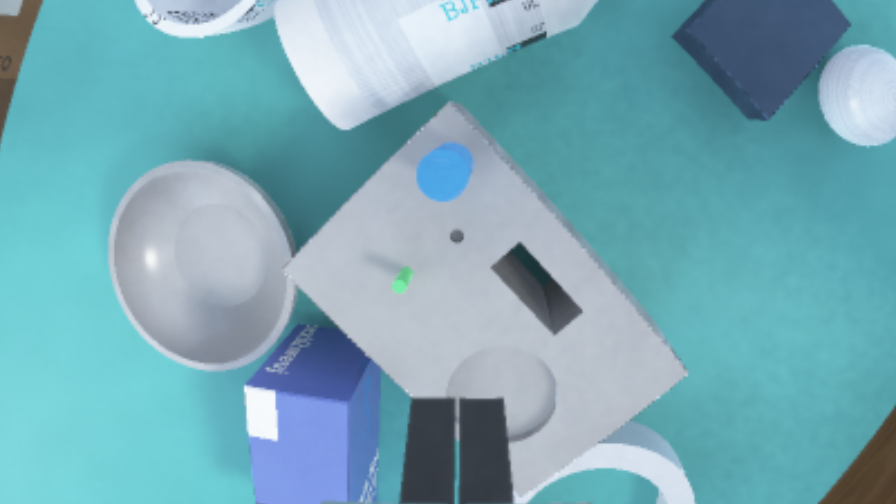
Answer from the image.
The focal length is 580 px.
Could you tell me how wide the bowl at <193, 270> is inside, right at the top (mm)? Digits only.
87

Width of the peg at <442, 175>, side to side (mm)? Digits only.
14

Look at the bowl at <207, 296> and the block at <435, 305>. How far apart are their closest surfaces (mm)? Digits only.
6

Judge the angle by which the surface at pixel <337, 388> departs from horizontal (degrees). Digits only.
89

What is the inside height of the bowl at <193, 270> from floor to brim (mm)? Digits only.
25

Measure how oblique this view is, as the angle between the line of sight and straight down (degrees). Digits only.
15

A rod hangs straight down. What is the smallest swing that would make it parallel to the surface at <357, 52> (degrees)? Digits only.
71

